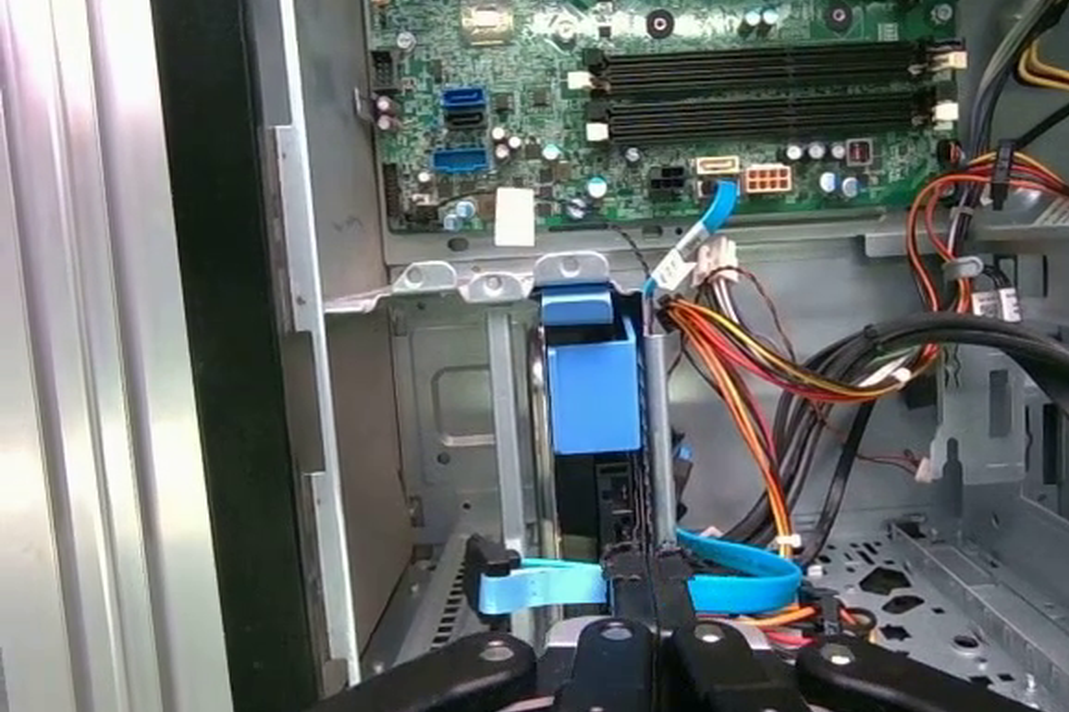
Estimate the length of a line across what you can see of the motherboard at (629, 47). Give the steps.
Real size ~ 24.5 cm
Edge pixels: (368, 47), (957, 47)
Size in pixels = 957 - 368 = 589 px
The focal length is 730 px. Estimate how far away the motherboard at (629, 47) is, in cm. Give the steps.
Depth = focal length * real size / size in pixels = 730 * 24.5 / 589 = 30.4 cm
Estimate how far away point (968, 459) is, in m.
0.285
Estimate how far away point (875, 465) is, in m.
0.344
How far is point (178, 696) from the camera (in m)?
0.349
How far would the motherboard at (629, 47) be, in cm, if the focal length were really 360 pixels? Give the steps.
Depth = focal length * real size / size in pixels = 360 * 24.5 / 589 = 15.0 cm
